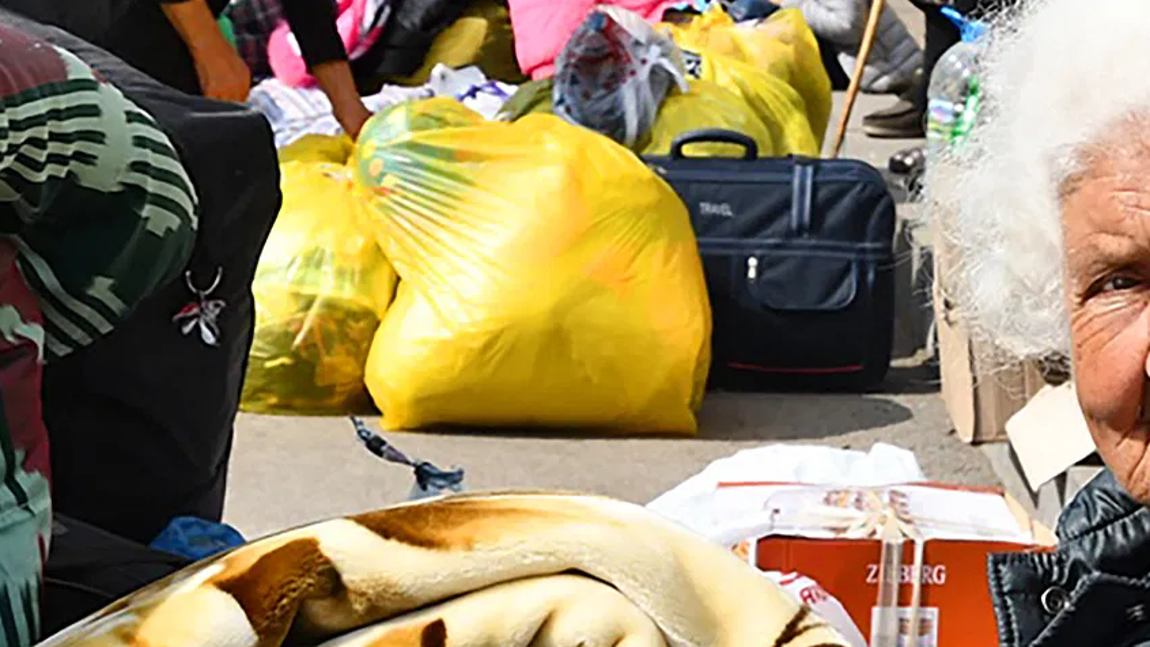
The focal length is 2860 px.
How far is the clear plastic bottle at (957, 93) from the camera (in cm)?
567.6
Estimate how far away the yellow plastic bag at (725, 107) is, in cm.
627.0
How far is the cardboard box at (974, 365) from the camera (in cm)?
525.0
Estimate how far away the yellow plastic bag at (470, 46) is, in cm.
693.0
